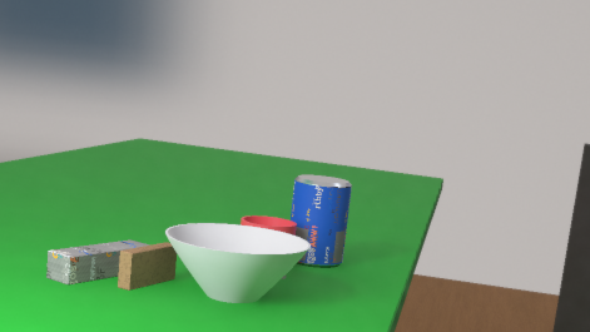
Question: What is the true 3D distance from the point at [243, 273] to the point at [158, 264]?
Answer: 0.124 meters.

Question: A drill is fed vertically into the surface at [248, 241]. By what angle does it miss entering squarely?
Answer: 54 degrees.

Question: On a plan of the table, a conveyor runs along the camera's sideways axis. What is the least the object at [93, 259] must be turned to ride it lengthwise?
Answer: 55 degrees.

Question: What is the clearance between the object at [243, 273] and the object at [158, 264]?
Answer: 0.017 meters.

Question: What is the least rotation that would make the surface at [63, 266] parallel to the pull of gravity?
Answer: 0 degrees.

